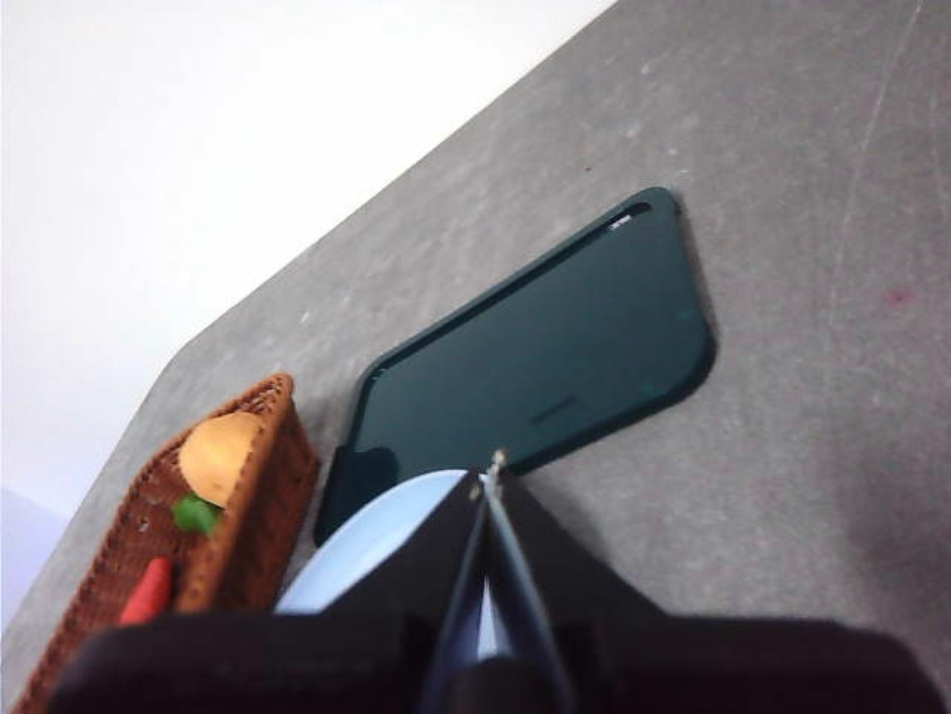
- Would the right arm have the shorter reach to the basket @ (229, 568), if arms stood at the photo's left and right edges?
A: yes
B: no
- B
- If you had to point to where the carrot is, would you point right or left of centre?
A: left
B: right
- A
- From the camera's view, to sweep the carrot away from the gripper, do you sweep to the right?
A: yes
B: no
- B
